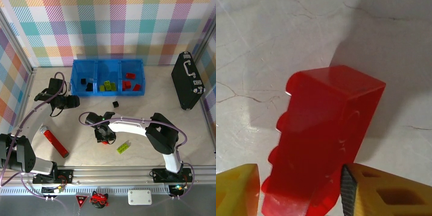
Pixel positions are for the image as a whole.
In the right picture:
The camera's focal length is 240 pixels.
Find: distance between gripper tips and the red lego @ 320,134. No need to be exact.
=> My estimate: 3 centimetres.
